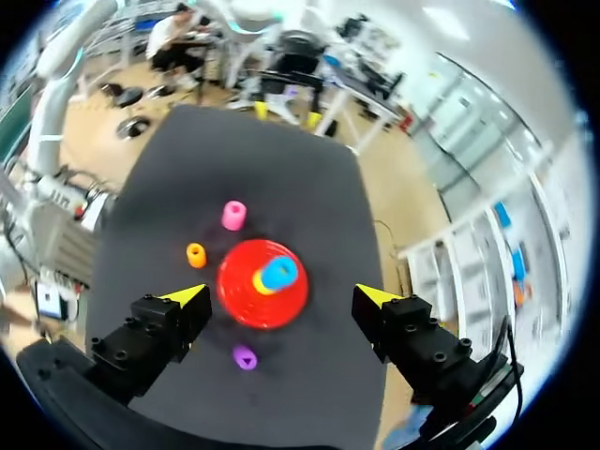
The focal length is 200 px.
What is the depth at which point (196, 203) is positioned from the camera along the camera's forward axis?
0.389 m

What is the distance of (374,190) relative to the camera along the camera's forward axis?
1.784m

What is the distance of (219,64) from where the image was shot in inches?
65.39

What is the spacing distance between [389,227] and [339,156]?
1.253 meters

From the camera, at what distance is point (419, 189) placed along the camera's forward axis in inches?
85.68

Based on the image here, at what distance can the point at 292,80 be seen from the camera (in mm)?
319

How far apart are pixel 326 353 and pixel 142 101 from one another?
2.509 meters

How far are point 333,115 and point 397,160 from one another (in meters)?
1.282

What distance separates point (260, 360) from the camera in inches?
11.44

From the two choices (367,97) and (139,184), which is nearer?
(139,184)

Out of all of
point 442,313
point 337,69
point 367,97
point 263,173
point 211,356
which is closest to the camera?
point 211,356

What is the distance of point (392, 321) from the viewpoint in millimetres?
64

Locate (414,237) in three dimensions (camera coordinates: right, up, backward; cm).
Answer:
(126.1, -18.5, -169.6)

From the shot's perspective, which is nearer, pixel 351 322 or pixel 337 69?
pixel 351 322

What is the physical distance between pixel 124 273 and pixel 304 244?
387 mm

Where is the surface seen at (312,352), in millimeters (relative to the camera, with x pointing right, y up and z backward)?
(47, -263, -327)

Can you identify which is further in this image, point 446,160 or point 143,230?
point 446,160

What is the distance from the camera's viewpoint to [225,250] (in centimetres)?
36.7

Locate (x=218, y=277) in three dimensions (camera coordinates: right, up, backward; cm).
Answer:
(-12.9, -10.7, -34.0)

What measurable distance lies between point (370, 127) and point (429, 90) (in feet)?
7.790

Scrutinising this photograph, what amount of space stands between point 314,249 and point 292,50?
1.343 ft

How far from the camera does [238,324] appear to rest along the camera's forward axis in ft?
1.022

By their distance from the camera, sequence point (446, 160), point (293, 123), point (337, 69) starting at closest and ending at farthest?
point (337, 69) → point (293, 123) → point (446, 160)
